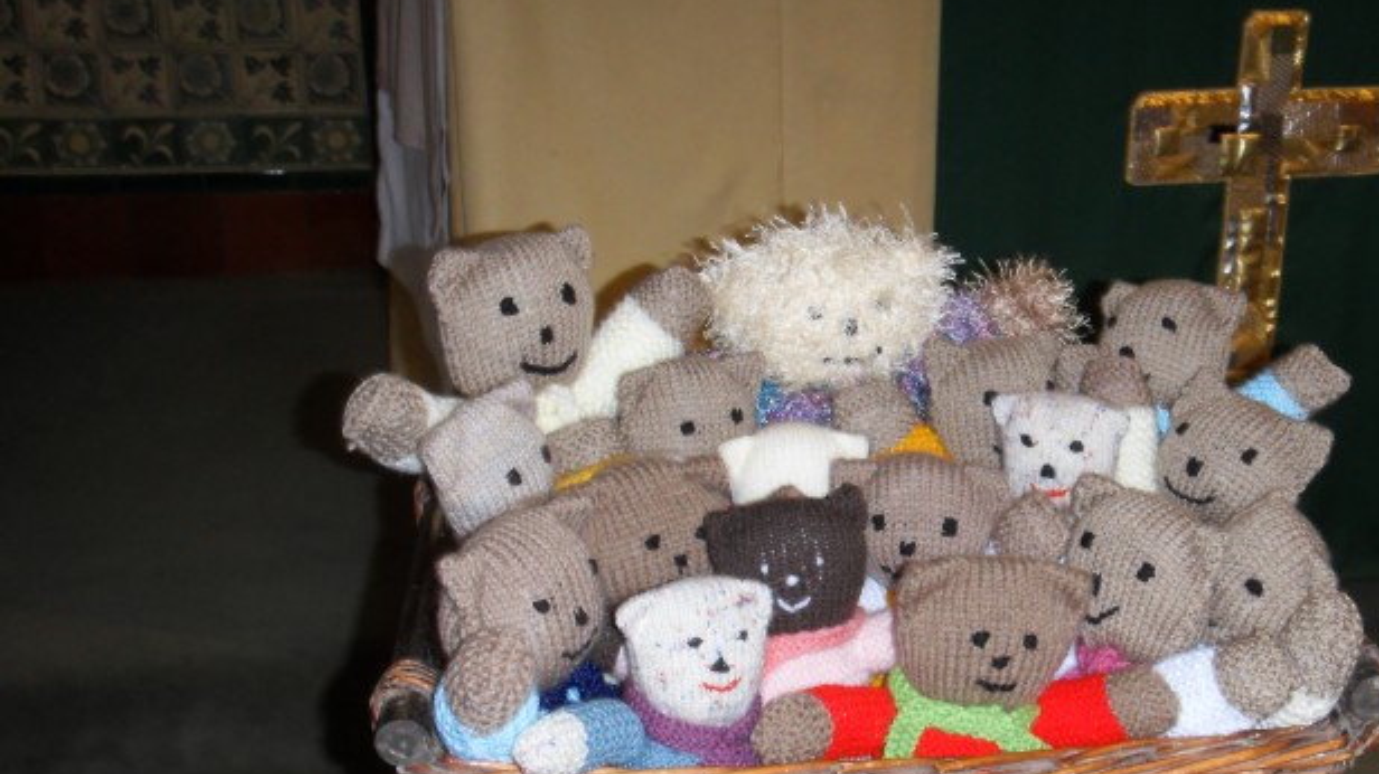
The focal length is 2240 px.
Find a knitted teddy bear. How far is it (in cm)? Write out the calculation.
Position in the image: (972, 676)
Edge pixels: (762, 716), (1151, 672)
Apparent size = sqrt((1151 - 762)^2 + (716 - 672)^2) = 391 px
Actual size: about 19.4 cm
Depth = focal length * actual size / apparent size = 2240 * 19.4 / 391 = 111.1 cm
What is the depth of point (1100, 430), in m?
1.237
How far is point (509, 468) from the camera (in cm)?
117.4
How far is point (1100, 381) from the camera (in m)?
1.275
